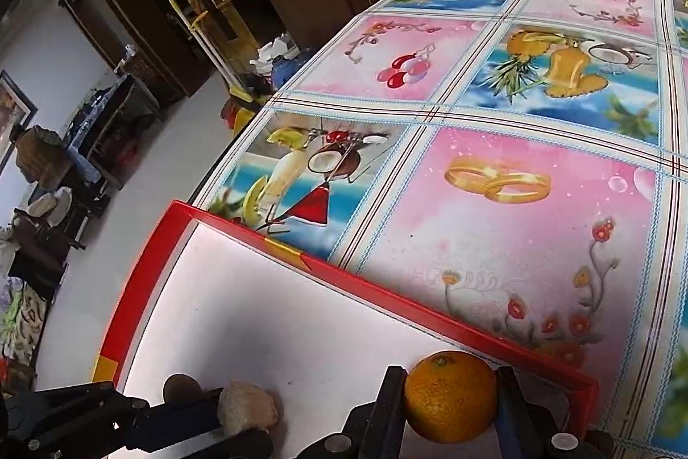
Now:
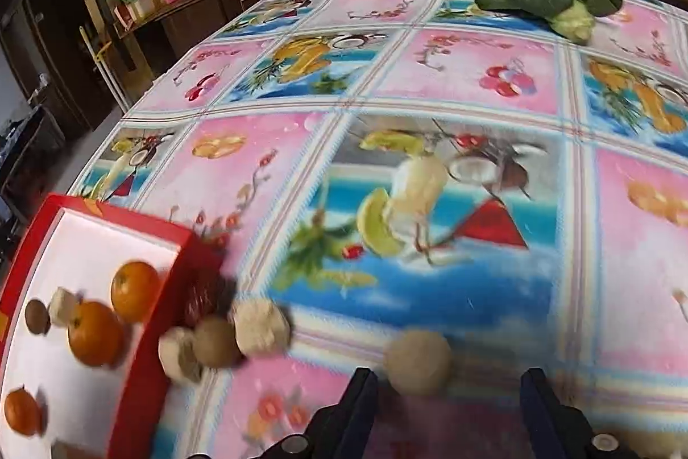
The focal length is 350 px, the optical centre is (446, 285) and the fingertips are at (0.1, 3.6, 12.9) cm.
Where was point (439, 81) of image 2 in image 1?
out of view
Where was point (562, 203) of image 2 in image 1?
out of view
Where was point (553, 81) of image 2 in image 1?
out of view
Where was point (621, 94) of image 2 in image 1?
out of view
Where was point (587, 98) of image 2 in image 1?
out of view
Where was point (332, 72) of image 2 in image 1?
[622, 100]
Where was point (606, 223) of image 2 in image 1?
out of view
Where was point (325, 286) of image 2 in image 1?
out of view
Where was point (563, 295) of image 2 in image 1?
out of view
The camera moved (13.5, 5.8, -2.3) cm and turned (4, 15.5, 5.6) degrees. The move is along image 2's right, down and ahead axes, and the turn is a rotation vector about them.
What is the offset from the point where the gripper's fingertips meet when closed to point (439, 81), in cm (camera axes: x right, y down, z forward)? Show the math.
In image 1: out of view, so can't triangulate
Depth by eye ≈ 21.3 cm
Right of the camera ≈ -0.5 cm
Down from the camera ≈ -14.2 cm
Offset = (right, down, depth) - fingertips = (-0.5, -14.2, 21.3) - (0.1, 3.6, 12.9) = (-0.6, -17.8, 8.4) cm
If I closed now, would that point be between the fingertips? no
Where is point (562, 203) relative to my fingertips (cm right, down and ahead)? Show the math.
In image 1: out of view, so can't triangulate
Depth by eye ≈ 16.4 cm
Right of the camera ≈ 5.8 cm
Down from the camera ≈ -4.1 cm
Offset = (right, down, depth) - fingertips = (5.8, -4.1, 16.4) - (0.1, 3.6, 12.9) = (5.7, -7.7, 3.5) cm
If I closed now, would that point be between the fingertips? no
